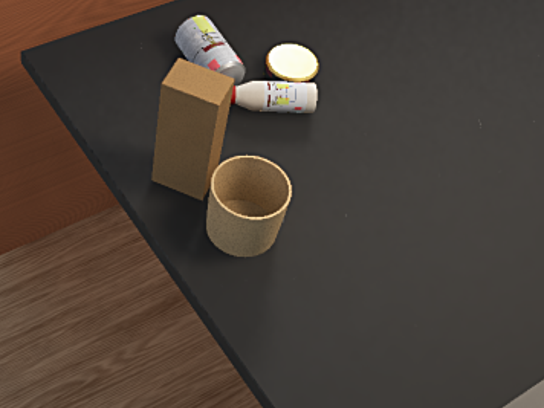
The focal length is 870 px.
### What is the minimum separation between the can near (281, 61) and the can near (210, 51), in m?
0.04

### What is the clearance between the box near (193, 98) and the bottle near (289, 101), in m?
0.12

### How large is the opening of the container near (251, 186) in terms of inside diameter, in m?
0.10

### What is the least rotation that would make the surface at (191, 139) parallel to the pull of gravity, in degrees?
0

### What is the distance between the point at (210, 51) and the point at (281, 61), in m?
0.12

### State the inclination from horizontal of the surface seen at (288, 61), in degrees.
0

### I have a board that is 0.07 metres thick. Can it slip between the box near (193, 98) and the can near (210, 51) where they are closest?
Yes.

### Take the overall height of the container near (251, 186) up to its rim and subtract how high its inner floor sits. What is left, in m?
0.09

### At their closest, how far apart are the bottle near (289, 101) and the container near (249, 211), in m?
0.16

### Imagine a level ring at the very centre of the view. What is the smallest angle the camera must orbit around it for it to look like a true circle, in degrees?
39

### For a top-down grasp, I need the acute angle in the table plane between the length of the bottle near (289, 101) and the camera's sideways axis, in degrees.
6

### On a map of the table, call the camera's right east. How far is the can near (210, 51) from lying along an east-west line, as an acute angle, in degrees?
59

